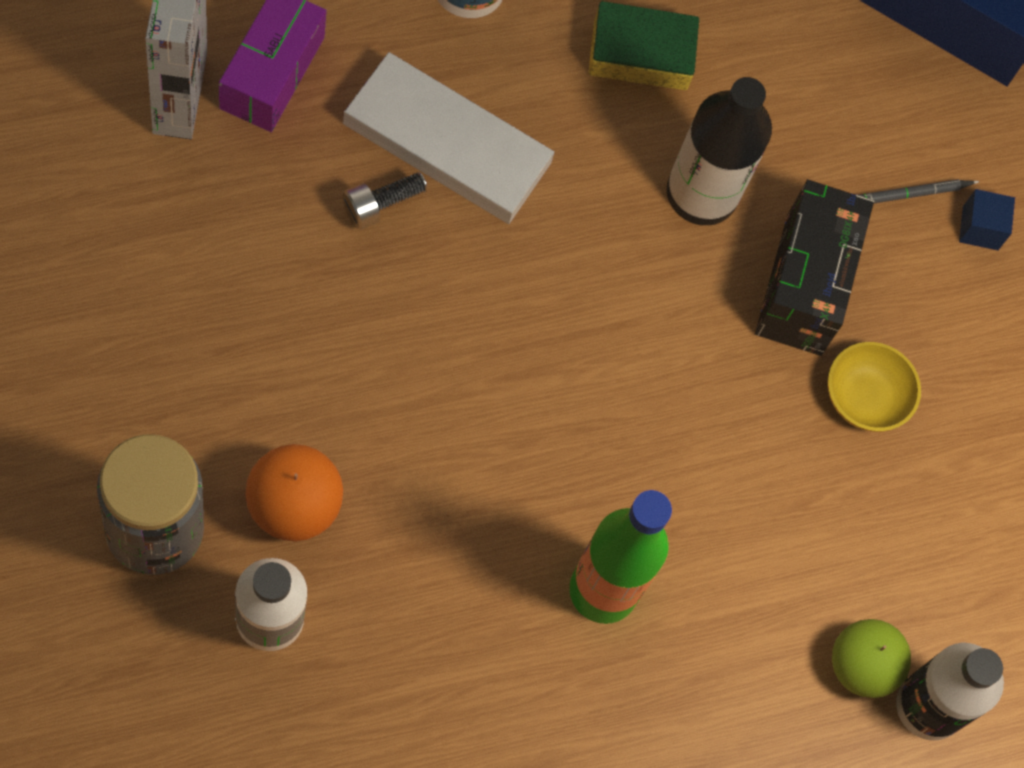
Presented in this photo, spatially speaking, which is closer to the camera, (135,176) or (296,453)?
(296,453)

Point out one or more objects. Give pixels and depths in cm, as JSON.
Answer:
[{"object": "bottle", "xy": [950, 691], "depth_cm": 174.3}]

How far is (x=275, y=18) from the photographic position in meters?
1.953

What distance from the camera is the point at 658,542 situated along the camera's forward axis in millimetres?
1693

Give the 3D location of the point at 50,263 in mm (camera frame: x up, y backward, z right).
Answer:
(105, -1900, -404)

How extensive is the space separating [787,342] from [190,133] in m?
0.568

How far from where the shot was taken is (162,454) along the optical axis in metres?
1.709

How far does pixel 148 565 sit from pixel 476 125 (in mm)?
503

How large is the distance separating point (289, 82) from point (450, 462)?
375 millimetres

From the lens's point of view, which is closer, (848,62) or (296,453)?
(296,453)

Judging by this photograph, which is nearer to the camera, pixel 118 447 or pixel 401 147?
pixel 118 447

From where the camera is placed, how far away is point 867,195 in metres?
2.009

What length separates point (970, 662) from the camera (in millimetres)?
1719

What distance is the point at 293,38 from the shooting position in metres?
1.948

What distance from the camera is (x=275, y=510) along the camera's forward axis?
1778 millimetres

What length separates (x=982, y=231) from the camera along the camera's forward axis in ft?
6.519

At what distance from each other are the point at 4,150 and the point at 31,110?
46 mm

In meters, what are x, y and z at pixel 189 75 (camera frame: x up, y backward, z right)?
(0.262, -1.846, -0.274)
